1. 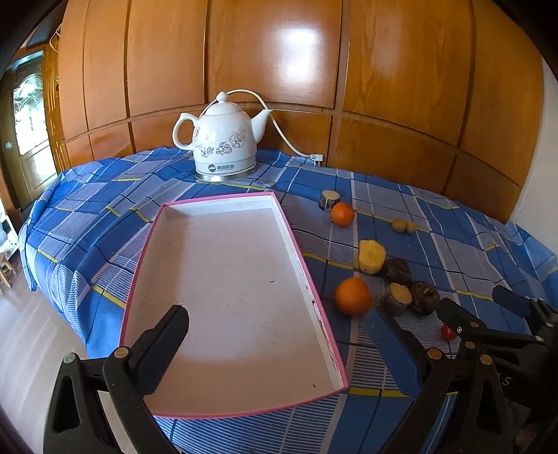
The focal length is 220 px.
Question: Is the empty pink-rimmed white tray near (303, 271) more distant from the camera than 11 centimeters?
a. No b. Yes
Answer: b

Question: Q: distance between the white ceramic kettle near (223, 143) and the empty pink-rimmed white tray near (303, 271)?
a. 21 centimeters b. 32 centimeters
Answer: b

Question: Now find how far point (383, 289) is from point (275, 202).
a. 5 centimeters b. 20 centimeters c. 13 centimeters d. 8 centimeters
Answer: b

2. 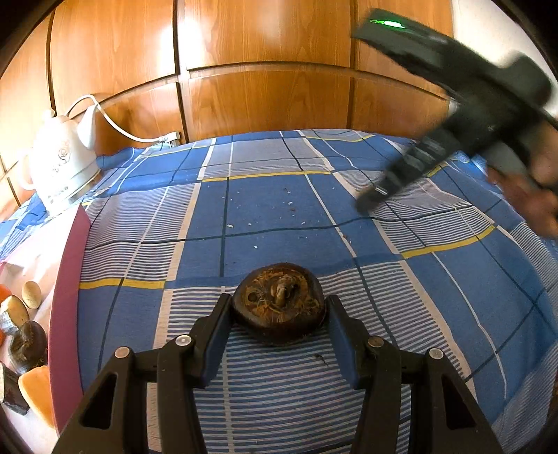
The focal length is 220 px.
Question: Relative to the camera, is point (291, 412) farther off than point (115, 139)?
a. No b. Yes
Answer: a

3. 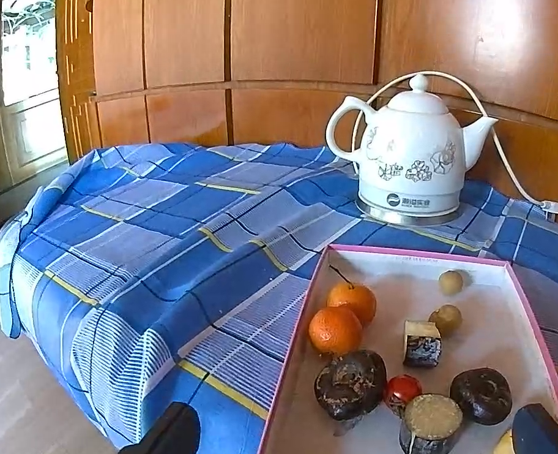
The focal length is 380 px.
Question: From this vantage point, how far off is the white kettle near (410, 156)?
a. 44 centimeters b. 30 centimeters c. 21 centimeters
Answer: a

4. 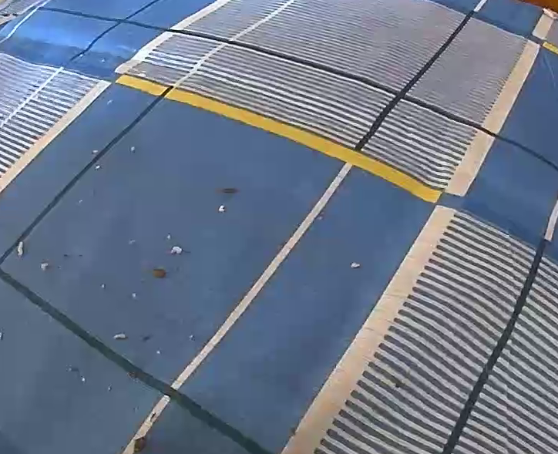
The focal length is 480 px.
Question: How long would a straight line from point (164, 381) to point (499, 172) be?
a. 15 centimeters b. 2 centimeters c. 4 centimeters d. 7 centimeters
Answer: a

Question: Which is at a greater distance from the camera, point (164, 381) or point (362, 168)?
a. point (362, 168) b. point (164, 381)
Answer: a

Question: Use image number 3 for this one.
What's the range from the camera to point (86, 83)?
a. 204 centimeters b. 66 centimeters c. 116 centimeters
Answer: a

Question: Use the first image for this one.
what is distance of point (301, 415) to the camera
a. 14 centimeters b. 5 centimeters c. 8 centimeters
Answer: a

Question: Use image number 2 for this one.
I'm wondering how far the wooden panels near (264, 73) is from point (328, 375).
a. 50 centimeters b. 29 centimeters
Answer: a

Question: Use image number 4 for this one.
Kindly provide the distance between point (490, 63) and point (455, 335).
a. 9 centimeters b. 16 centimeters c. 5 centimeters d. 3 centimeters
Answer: b

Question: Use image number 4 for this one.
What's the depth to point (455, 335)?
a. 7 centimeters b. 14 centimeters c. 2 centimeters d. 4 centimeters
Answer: b

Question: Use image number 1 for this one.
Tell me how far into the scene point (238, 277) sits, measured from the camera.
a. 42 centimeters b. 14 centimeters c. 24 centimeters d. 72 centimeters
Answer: c

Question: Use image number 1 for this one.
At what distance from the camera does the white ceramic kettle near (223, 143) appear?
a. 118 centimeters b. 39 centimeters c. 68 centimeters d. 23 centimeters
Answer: b

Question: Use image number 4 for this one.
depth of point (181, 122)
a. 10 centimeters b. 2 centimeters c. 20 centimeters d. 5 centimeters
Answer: c

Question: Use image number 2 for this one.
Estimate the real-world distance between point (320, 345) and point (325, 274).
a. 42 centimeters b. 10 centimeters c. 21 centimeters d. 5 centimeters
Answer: d

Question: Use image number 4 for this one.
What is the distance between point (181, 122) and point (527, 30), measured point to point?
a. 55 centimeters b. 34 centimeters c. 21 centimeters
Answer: c

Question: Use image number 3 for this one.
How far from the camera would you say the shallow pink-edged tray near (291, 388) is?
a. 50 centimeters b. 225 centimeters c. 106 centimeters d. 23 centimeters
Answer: d

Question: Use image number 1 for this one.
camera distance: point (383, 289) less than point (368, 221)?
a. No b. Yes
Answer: b

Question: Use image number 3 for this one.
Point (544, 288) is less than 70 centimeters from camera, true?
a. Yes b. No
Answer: a

